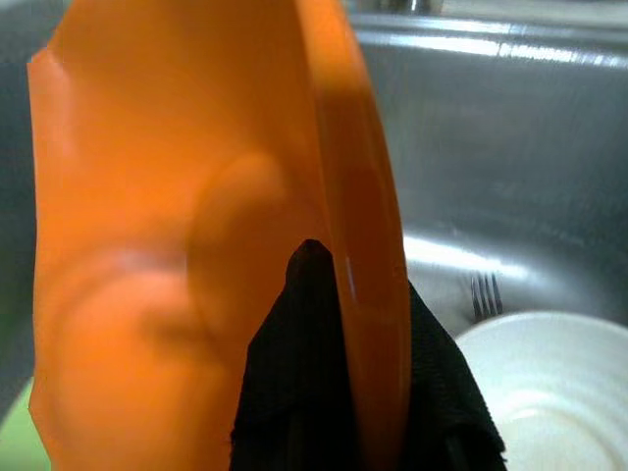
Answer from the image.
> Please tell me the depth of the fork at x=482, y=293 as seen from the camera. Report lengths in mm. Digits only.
289
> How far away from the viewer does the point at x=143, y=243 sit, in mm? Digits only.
177
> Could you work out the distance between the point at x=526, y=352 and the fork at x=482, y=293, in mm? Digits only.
69
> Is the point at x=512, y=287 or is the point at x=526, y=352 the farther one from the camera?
point at x=512, y=287
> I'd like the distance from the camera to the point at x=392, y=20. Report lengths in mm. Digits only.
248
